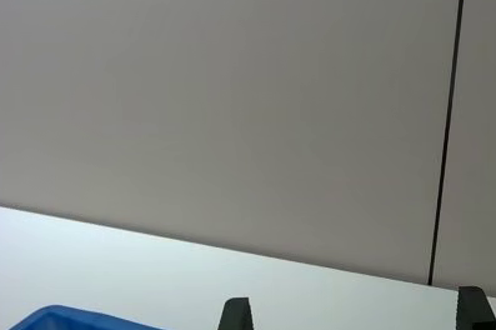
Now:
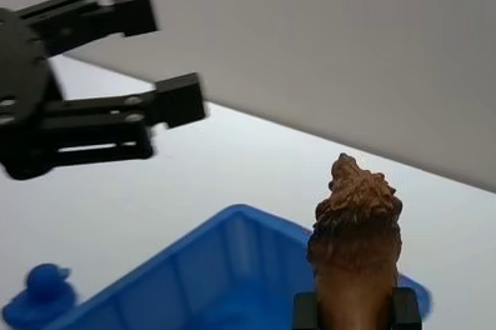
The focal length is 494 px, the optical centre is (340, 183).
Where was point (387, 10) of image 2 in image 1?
[193, 115]
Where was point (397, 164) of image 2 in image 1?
[220, 250]
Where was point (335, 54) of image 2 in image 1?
[151, 156]
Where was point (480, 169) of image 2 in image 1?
[292, 245]
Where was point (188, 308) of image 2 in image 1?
out of view
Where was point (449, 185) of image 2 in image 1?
[266, 263]
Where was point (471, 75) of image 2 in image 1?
[271, 165]
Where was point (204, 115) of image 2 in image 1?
out of view
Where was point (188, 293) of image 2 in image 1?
out of view
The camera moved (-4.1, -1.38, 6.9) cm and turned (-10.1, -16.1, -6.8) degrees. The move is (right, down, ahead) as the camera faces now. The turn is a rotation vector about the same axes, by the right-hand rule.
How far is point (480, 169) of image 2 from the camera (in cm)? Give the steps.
In image 1: (292, 245)
Lens distortion: small
Without the rotation = (292, 245) rotated by (10.1, 16.1, 6.8) degrees = (430, 160)
Disparity in x = 430 - 480 = -50 px
Pixels from centre = 430 - 340 = 90 px
Depth = (focal length * move right - pixels from centre * move ahead) / disparity = (494 * (-4.1) - 90 * 6.9) / (-50) = (-2025.4 - 621) / (-50) = -2646.4 / (-50) = 52.9 cm
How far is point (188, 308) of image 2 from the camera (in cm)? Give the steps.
In image 1: out of view, so can't triangulate
Depth ~ 37.3 cm
